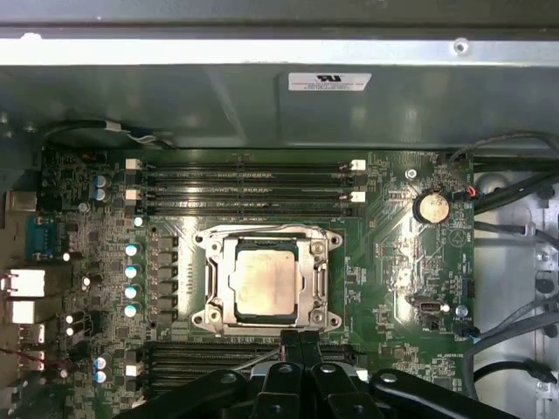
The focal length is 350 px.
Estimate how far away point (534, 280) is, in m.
0.25
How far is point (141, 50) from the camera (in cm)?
9.3
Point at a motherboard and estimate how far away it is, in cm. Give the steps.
Location: (201, 252)
Opposite edges: (70, 284), (473, 284)
Apparent size = 473 − 70 = 403 px
Real size ≈ 27.9 cm
Depth = focal length × real size / apparent size = 350 × 27.9 / 403 = 24.2 cm
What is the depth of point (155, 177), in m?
0.24
